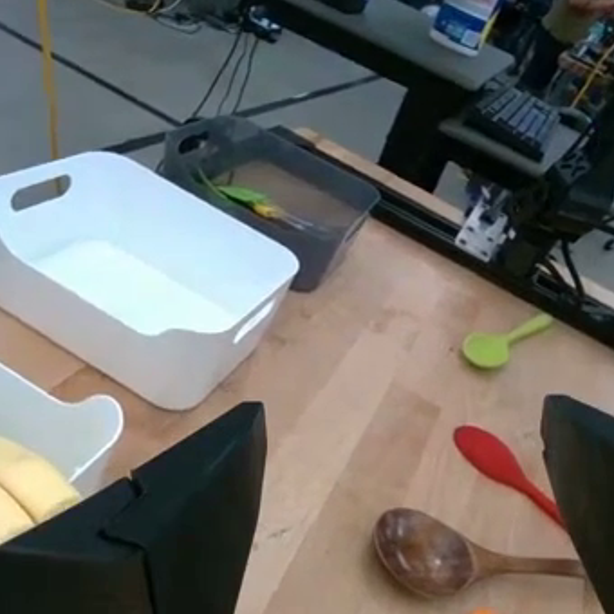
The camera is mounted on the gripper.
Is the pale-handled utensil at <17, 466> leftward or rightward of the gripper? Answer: Left.
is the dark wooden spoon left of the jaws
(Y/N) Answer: N.
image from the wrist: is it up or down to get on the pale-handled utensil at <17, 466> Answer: Down.
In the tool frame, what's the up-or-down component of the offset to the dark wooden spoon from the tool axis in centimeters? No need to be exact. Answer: Down: 20 centimeters.
